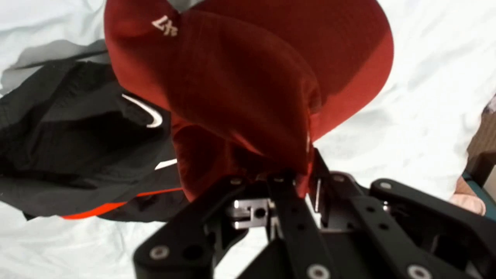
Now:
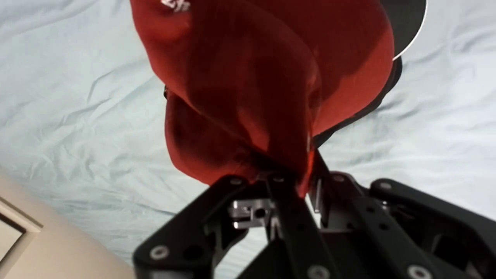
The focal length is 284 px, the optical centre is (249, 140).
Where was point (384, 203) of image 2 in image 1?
on the gripper
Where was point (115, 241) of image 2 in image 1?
out of view
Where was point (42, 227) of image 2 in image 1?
out of view
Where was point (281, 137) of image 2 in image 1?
moved
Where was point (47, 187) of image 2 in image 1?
out of view
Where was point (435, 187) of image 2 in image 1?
hidden
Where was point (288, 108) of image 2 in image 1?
moved
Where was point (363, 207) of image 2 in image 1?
on the gripper
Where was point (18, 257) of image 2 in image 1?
out of view
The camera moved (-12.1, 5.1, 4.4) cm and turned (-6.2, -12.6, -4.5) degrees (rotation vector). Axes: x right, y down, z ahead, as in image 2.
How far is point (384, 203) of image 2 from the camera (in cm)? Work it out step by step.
Same point in image 1: it moves with the camera, so can't triangulate
Depth ~ 11.6 cm
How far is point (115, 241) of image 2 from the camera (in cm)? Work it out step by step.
Same point in image 1: out of view, so can't triangulate
Depth ~ 115.2 cm
